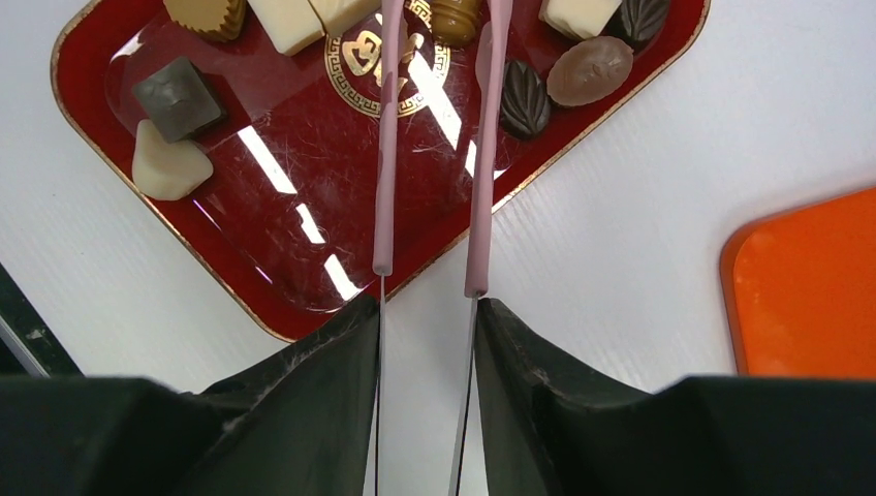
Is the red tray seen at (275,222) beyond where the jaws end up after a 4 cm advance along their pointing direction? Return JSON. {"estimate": true}
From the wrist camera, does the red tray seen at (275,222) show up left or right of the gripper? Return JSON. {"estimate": "left"}
